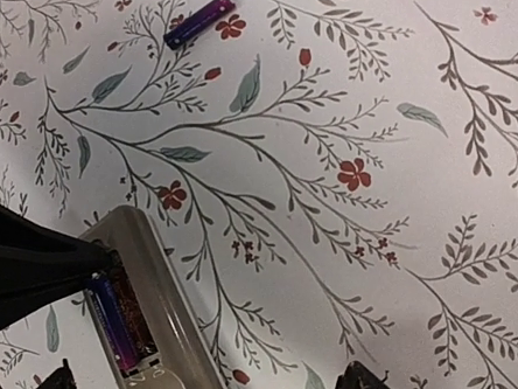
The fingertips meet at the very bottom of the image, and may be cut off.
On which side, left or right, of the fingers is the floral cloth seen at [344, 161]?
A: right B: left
A: right
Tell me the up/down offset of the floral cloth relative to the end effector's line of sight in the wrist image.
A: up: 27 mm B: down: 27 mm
A: up: 27 mm
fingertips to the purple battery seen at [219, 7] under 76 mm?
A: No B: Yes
A: No
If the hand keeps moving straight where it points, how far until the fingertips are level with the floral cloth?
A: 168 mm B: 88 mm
B: 88 mm
